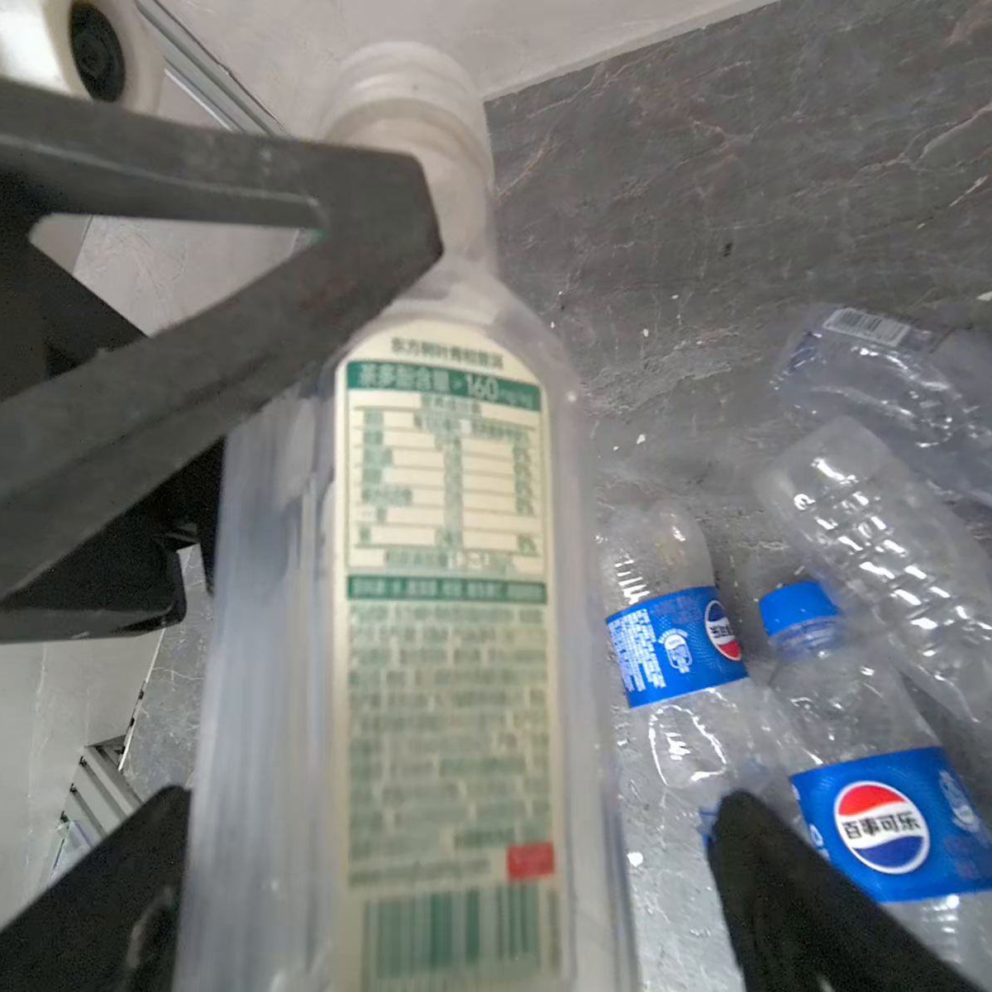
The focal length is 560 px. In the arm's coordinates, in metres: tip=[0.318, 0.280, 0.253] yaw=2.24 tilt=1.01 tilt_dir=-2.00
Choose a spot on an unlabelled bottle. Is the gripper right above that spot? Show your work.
Unlabelled bottle: at (926, 602)
Where the gripper would land: (708, 768)
Gap right in the image: about 0.088 m
Gap up in the image: about 0.055 m
Image right, in the arm's axes = (cos(yaw), sin(yaw)) = (cos(2.24), sin(2.24)) = (-0.620, 0.784)
Image up, in the arm's axes = (-sin(yaw), cos(yaw)) = (-0.784, -0.620)
Move = gap right * image right + gap up * image up = 0.088 * (-0.620, 0.784) + 0.055 * (-0.784, -0.620) = (-0.098, 0.035) m
Goal = tip + move = (0.318, 0.280) + (-0.098, 0.035) = (0.220, 0.315) m
Length of the move = sqrt((-0.098)^2 + 0.035^2) = 0.104 m
Lined up (within 0.02 m)? 0.104 >= 0.02, so no
